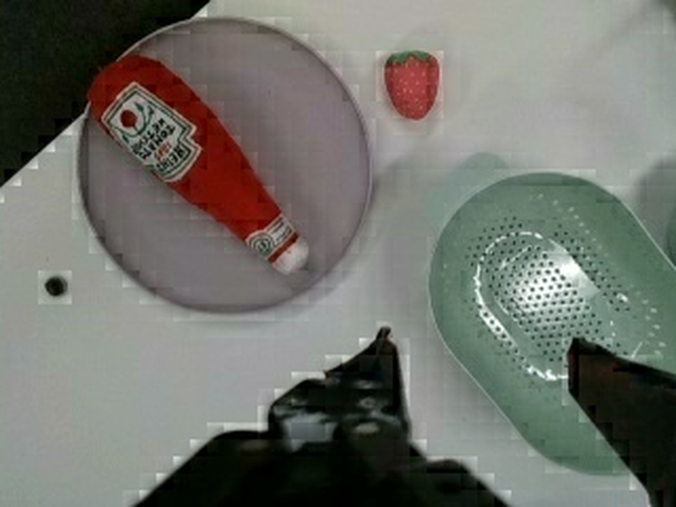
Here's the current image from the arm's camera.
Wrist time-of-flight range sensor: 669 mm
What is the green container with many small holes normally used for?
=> It is normally used for draining water from washed or cooked food.
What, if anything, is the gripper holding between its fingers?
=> The gripper isn't holding anything between its fingers.
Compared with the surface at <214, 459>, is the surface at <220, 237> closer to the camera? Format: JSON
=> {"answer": false}
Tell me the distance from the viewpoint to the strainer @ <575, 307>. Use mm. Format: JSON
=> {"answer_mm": 536}
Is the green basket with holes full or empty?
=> Empty
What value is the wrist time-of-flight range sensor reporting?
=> The wrist time-of-flight range sensor is reporting 669 mm.
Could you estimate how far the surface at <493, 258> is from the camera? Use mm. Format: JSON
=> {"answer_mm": 537}
